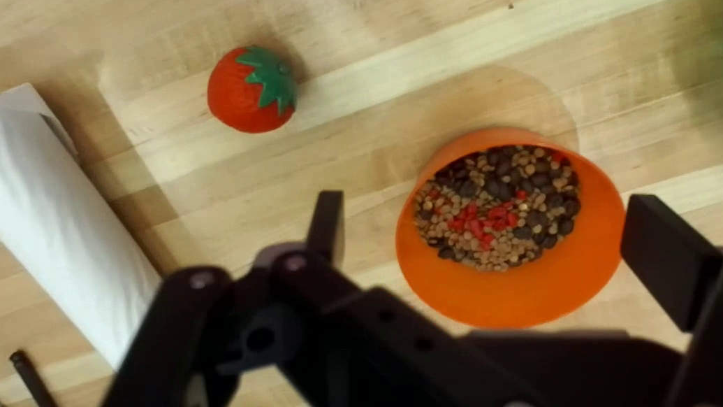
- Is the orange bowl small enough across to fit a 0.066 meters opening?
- No.
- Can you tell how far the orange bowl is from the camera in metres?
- 0.310 meters.
